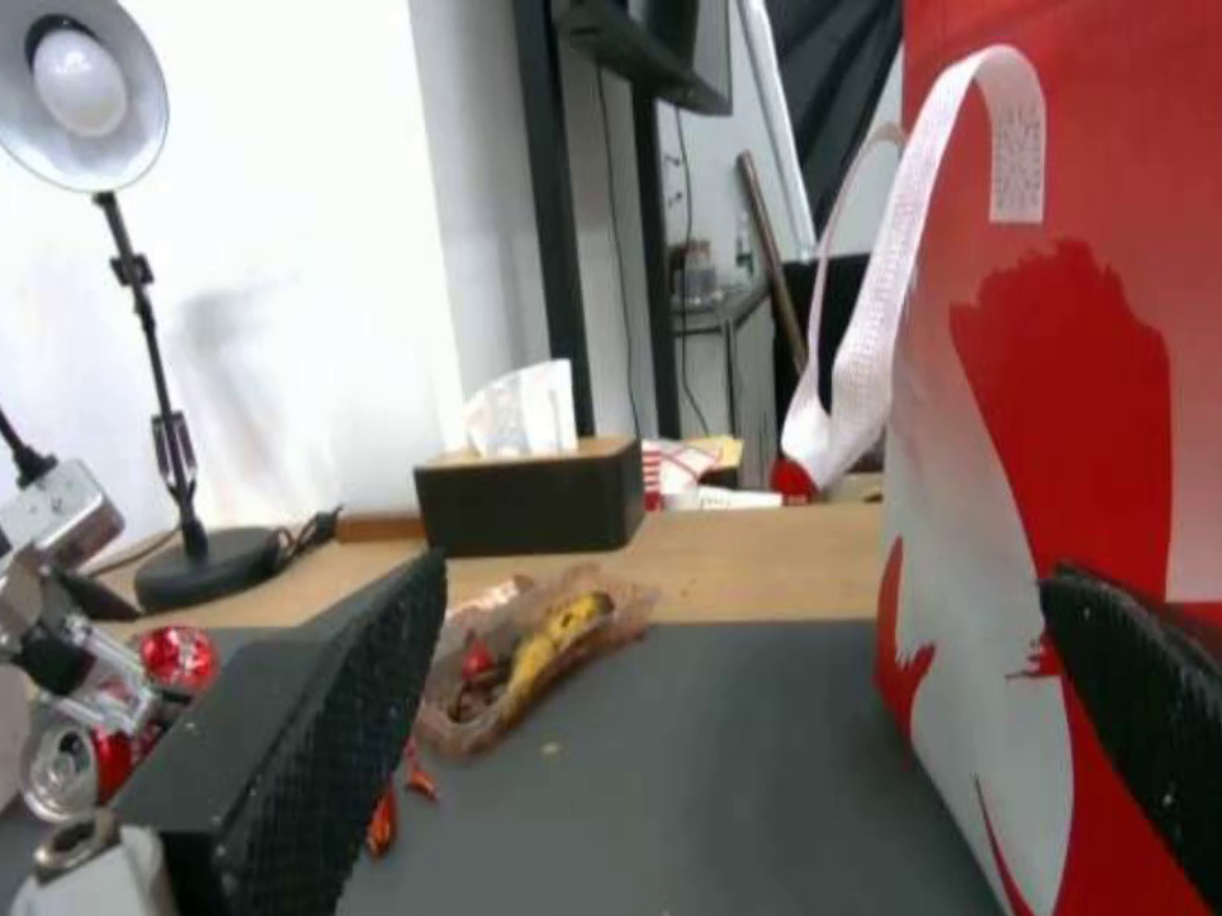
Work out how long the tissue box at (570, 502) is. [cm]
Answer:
~23.8 centimetres
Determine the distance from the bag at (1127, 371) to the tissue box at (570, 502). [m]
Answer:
~0.612 metres
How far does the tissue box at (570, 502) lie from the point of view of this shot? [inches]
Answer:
~29.5 inches
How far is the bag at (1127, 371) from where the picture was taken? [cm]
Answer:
~18.0 centimetres
